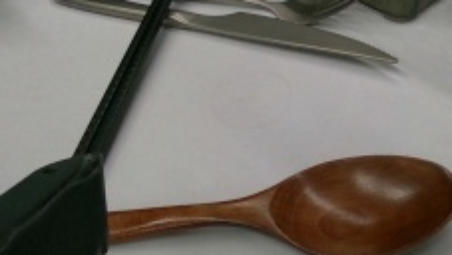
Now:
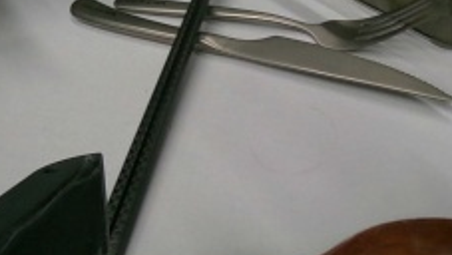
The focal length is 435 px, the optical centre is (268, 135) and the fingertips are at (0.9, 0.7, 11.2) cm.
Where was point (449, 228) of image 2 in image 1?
[386, 163]
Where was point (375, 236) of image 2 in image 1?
[319, 172]
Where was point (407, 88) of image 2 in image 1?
[355, 52]
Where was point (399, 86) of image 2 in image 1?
[348, 51]
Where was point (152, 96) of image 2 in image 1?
[120, 62]
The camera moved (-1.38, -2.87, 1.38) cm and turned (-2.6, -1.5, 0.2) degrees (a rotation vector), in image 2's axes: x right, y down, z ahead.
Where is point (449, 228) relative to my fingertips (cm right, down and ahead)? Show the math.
In image 1: (386, 163)
Lens distortion: small
With the camera's turn undone = (386, 163) rotated by (2.6, 1.5, -0.2) degrees = (398, 143)
Disparity in y = 143 - 228 = -85 px
Pixels from centre = 143 - 135 = 8 px
Depth = (focal length · move down - pixels from centre · move ahead) / disparity = (435 · (-2.87) - 8 · 1.38) / (-85) = (-1248.45 - 11.04) / (-85) = -1259.49 / (-85) = 14.8 cm
Right of the camera = (x - centre x) · depth / focal length = (449 - 268) · 14.8 / 435 = 6.2 cm
Down from the camera = (y - centre y) · depth / focal length = (228 - 135) · 14.8 / 435 = 3.2 cm
Offset = (right, down, depth) - fingertips = (6.2, 3.2, 14.8) - (0.9, 0.7, 11.2) = (5.3, 2.5, 3.6) cm
If I closed now, would that point be between the fingertips? no
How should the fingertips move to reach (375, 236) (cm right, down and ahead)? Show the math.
In image 1: (319, 172)
Lens distortion: small
With the camera's turn undone = (319, 172) rotated by (2.6, 1.5, -0.2) degrees = (331, 152)
Disparity in y = 152 - 236 = -84 px
Pixels from centre = 152 - 135 = 17 px
Depth = (focal length · move down - pixels from centre · move ahead) / disparity = (435 · (-2.87) - 17 · 1.38) / (-84) = (-1248.45 - 23.46) / (-84) = -1271.91 / (-84) = 15.1 cm
Right of the camera = (x - centre x) · depth / focal length = (375 - 268) · 15.1 / 435 = 3.7 cm
Down from the camera = (y - centre y) · depth / focal length = (236 - 135) · 15.1 / 435 = 3.5 cm
Offset = (right, down, depth) - fingertips = (3.7, 3.5, 15.1) - (0.9, 0.7, 11.2) = (2.8, 2.8, 3.9) cm
If I closed now, would that point be between the fingertips? no
